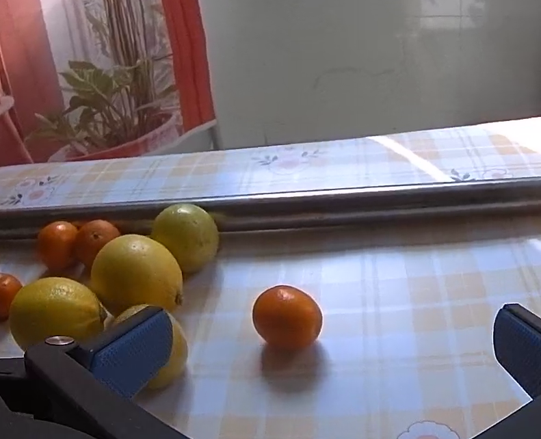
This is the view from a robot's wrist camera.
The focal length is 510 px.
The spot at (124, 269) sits 31 centimeters from the camera.
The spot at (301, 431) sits 25 centimeters from the camera.
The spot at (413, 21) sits 133 centimeters from the camera.
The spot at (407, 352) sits 28 centimeters from the camera.
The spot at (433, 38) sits 135 centimeters from the camera.
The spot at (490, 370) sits 25 centimeters from the camera.
